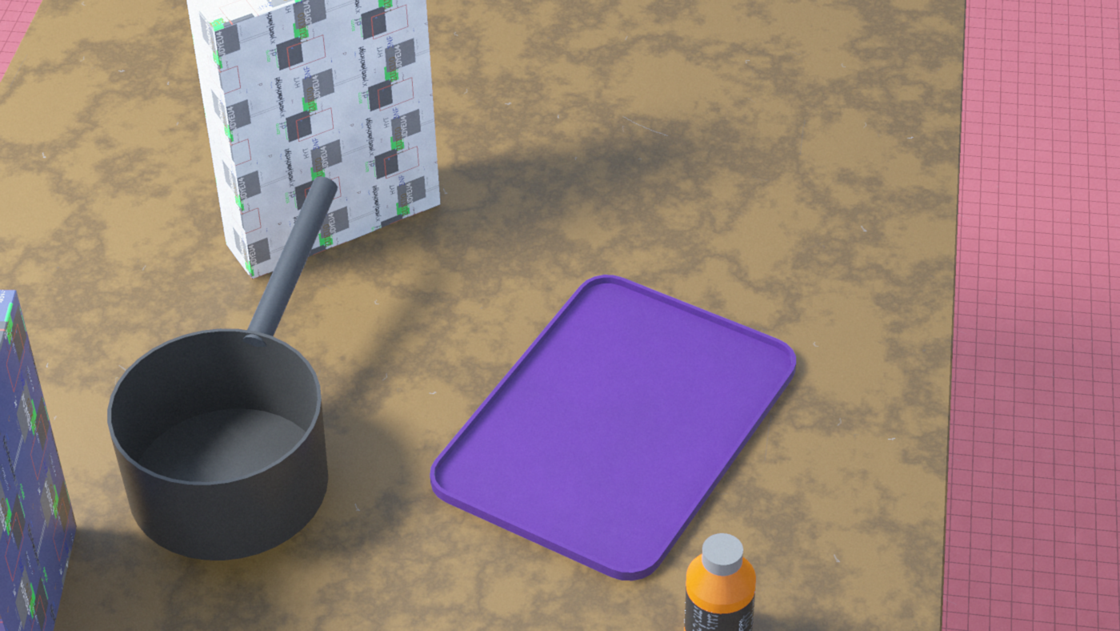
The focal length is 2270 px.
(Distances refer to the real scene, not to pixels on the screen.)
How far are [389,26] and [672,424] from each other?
0.42 m

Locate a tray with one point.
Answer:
(614, 426)

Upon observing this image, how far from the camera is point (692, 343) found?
197.7 cm

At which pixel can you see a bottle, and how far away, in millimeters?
[720, 588], 1682 millimeters

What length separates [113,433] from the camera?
1.79 m

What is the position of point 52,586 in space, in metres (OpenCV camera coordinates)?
(-0.394, 0.210, 1.766)

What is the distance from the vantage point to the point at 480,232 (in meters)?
2.09

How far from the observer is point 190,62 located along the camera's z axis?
7.452ft

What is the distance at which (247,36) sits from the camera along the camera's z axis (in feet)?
6.14

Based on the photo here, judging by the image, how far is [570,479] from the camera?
1869 mm

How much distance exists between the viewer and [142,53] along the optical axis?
2.28 meters

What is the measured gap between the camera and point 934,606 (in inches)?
69.85

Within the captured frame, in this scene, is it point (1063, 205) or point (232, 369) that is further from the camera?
point (1063, 205)

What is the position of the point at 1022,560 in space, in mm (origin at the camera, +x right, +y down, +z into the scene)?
(605, 320, 2971)

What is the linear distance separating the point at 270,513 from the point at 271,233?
1.065 feet

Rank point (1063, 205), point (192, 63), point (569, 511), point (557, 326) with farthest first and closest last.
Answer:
point (1063, 205) → point (192, 63) → point (557, 326) → point (569, 511)

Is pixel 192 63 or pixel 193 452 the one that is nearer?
pixel 193 452

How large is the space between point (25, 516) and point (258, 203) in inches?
16.41

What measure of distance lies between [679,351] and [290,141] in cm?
38.4
